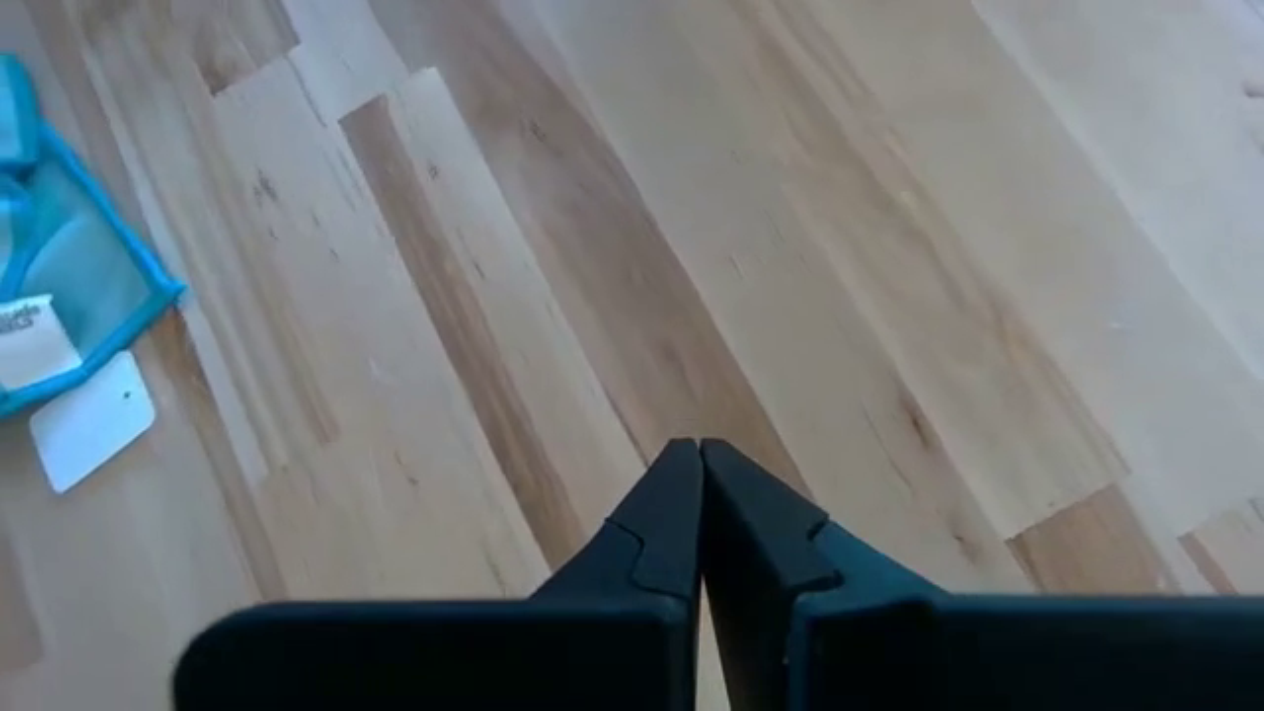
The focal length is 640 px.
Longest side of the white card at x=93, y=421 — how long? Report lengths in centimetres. 5.0
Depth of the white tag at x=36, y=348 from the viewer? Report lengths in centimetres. 24.4
